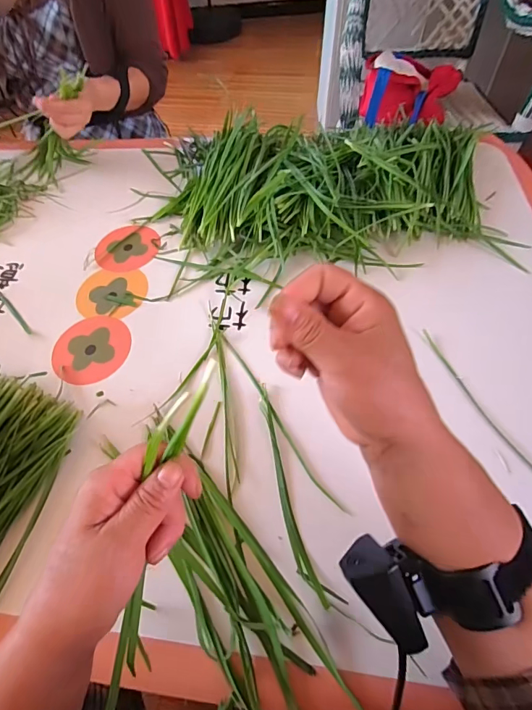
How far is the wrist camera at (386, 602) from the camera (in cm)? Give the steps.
Edges: (350, 546), (427, 647)
Actual size ≈ 8.0 cm
Size in pixels = √((427 − 350)² + (647 − 546)²) = 127 px
Focal length ≈ 420 px
Depth = focal length × actual size / size in pixels = 420 × 8.0 / 127 = 26.5 cm
